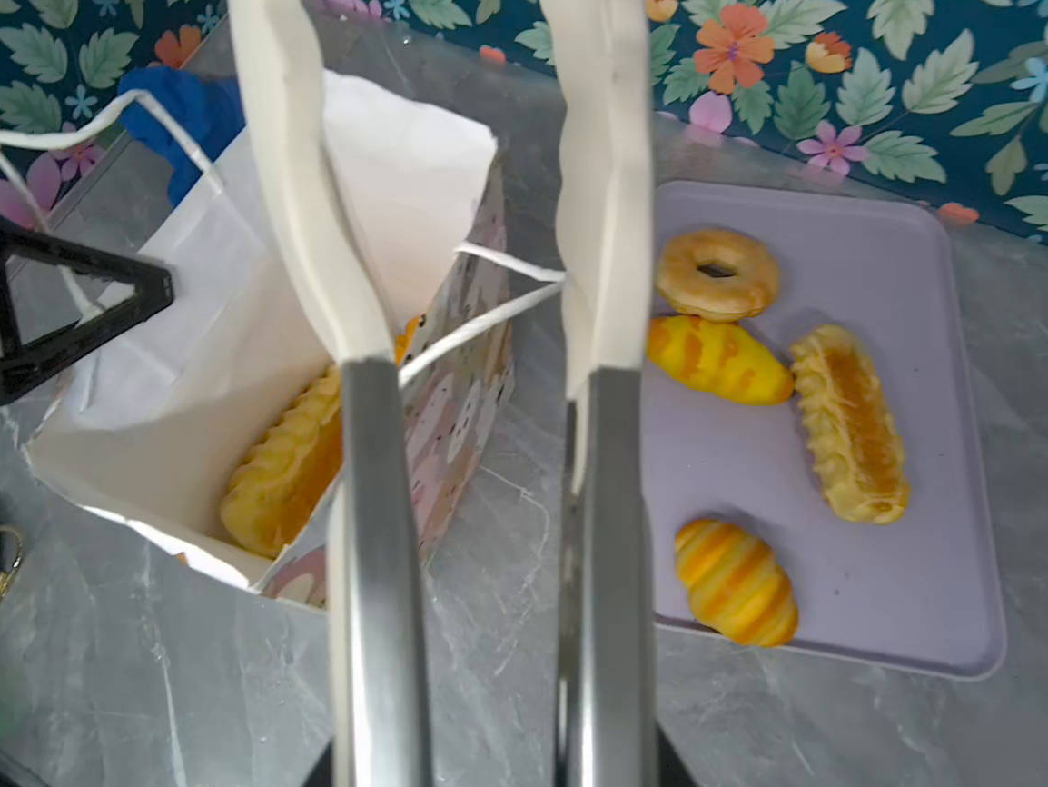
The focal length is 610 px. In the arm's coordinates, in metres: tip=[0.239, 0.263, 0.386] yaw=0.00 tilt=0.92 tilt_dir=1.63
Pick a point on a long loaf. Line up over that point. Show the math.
Long loaf: pixel (846, 421)
Going straight down, the gripper lands at: (489, 729)
Offset right in the picture ≈ 0.240 m
Offset up in the picture ≈ 0.173 m
Picture right, in the arm's axes = (cos(yaw), sin(yaw)) = (cos(0.00), sin(0.00)) = (1.000, 0.000)
Picture up, in the arm's axes = (-sin(yaw), cos(yaw)) = (0.000, 1.000)
Move = offset right × picture right + offset up × picture up = 0.240 × (1.000, 0.000) + 0.173 × (0.000, 1.000) = (0.240, 0.173) m
Goal = tip + move = (0.239, 0.263) + (0.240, 0.173) = (0.479, 0.436) m
Length of the move = √(0.240² + 0.173²) = 0.296 m
Lined up already (within 0.02 m)? 0.296 ≥ 0.02, so no
